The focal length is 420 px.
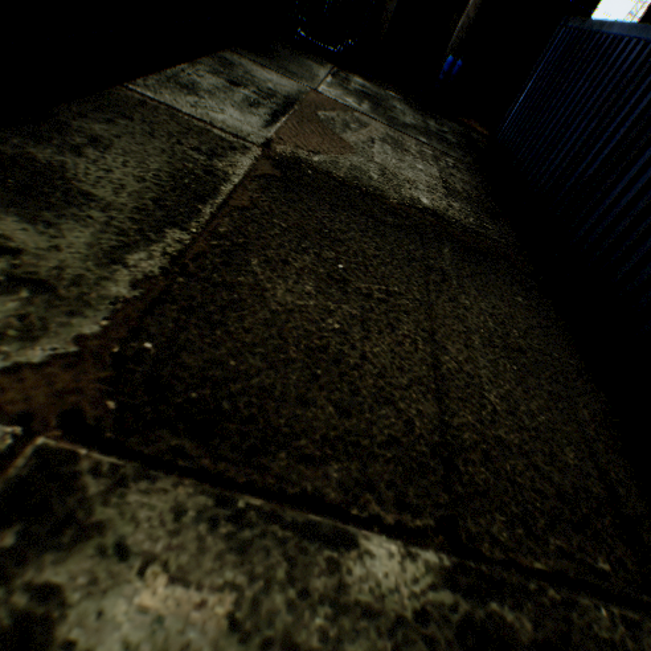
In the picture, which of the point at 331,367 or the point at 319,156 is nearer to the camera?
the point at 331,367

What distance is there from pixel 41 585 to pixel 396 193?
5.82 metres

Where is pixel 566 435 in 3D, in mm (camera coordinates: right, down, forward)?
(1981, 903, 3355)

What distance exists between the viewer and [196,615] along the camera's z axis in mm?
1624

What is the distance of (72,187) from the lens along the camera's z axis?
135 inches

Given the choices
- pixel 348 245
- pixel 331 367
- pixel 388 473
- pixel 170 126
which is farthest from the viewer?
pixel 170 126

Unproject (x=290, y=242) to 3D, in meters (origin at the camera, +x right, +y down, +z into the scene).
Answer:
(-0.32, -0.77, 4.04)

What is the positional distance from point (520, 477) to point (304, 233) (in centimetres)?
288

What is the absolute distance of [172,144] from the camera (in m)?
4.66

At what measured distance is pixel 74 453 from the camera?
1.93 metres

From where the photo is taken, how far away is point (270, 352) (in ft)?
9.37

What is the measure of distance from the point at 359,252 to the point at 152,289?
2.19 m

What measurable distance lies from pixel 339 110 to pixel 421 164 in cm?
208

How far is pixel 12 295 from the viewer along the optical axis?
2.46 meters

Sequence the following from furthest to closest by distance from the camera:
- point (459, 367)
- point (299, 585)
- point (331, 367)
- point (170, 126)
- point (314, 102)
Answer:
1. point (314, 102)
2. point (170, 126)
3. point (459, 367)
4. point (331, 367)
5. point (299, 585)

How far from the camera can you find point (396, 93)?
12.7 m

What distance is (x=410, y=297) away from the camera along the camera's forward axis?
4107 millimetres

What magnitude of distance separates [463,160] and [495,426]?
26.1ft

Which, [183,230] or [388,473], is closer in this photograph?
[388,473]

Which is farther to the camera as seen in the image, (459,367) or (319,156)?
(319,156)

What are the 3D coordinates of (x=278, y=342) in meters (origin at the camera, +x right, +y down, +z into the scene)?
(-0.32, 0.12, 2.96)

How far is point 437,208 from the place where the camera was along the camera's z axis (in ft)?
20.9

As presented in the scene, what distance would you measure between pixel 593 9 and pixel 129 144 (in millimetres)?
27379
